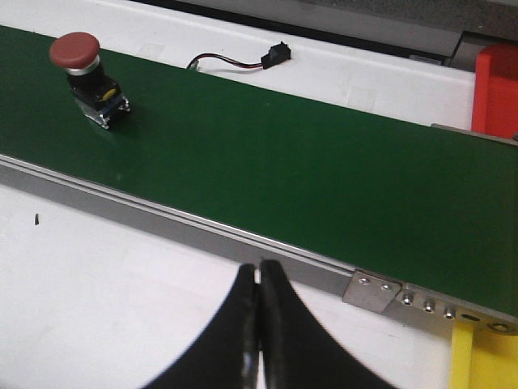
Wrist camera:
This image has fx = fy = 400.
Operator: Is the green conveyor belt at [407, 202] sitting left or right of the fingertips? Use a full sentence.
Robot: In the photo, the green conveyor belt at [407, 202] is found to the right of the gripper.
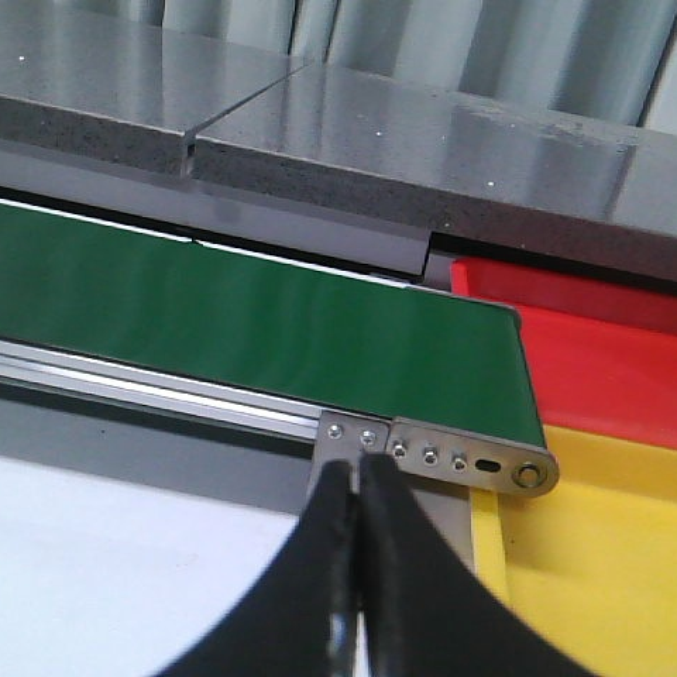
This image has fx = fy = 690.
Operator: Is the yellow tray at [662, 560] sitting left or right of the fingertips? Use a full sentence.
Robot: In the photo, the yellow tray at [662, 560] is found to the right of the gripper.
